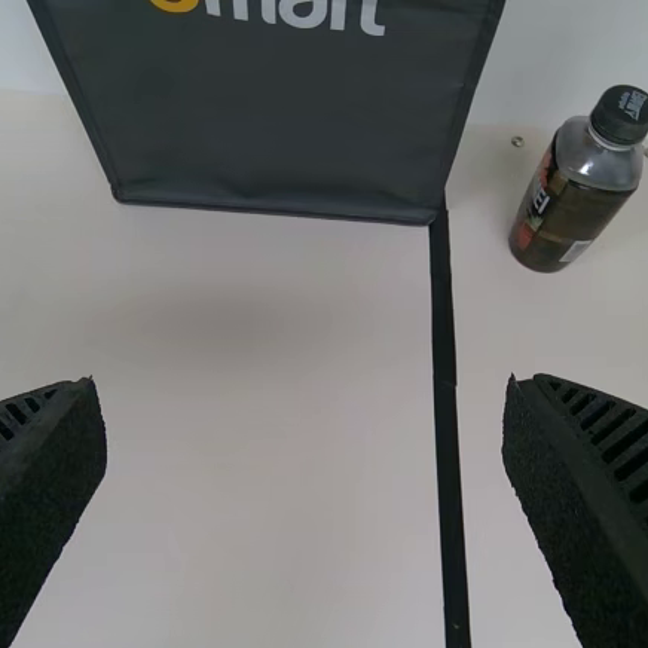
Question: Before I go further, how long is the bottle @ 580,186? Report lengths in centimeters. Number only.
Answer: 16.6

Question: At what distance from the camera does the bottle @ 580,186 appear? Report lengths in centimeters. Number only.
Answer: 43.1

Question: Tell me if the bottle @ 580,186 would slide into a 10 centimetres opening without touching the sides. Reply YES or NO.
Answer: YES

